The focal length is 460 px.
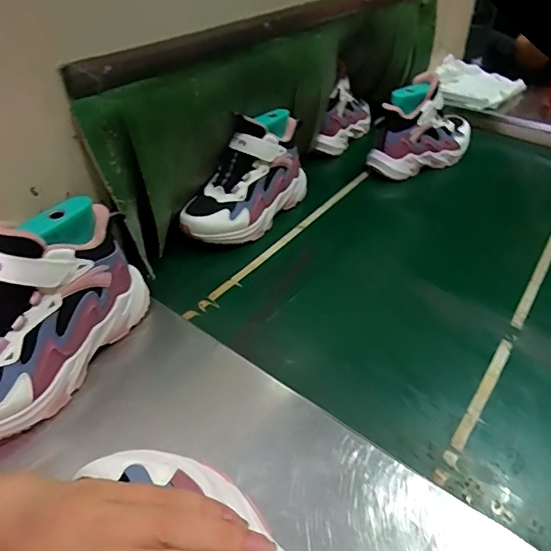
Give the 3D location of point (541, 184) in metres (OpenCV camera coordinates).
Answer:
(0.516, -0.177, 0.896)

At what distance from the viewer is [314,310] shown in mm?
634

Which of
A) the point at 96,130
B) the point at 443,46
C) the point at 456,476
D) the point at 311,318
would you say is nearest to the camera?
the point at 456,476

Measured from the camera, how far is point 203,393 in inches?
17.82

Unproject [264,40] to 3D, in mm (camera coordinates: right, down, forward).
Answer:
(-14, -296, 584)

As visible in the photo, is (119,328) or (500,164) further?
(500,164)

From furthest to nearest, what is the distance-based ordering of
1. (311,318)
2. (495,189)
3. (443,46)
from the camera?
(443,46), (495,189), (311,318)

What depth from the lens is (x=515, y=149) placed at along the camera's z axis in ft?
3.05

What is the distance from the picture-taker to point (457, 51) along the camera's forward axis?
106.1 centimetres

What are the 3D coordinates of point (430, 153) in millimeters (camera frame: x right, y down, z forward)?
(268, -211, 801)

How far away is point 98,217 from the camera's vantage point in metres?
0.45

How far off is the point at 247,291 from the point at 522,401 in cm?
32.5

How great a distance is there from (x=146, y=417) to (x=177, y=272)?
195 mm

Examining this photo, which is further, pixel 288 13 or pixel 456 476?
pixel 288 13

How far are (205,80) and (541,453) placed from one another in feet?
1.68

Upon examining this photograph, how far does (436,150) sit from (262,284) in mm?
426

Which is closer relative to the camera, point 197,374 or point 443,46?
point 197,374

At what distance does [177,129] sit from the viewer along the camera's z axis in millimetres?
540

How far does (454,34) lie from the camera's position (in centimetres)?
102.3

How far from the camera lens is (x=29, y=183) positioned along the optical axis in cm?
42.5

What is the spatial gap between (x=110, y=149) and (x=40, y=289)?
0.16 metres

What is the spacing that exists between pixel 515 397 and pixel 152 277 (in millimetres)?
408

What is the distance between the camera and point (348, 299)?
0.68m
